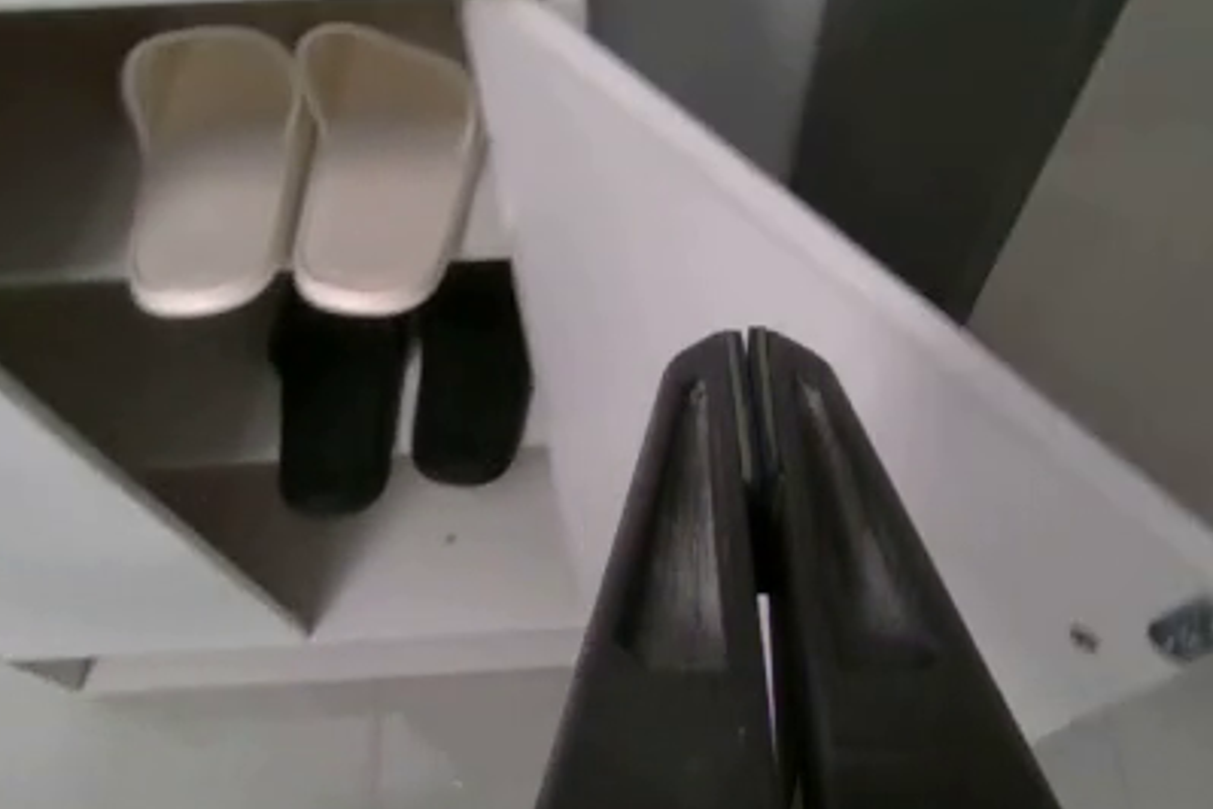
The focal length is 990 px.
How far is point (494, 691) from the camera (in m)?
1.039
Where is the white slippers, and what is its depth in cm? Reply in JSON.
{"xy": [381, 180], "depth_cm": 51.6}
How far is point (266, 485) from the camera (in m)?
0.938
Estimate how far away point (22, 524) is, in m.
0.621
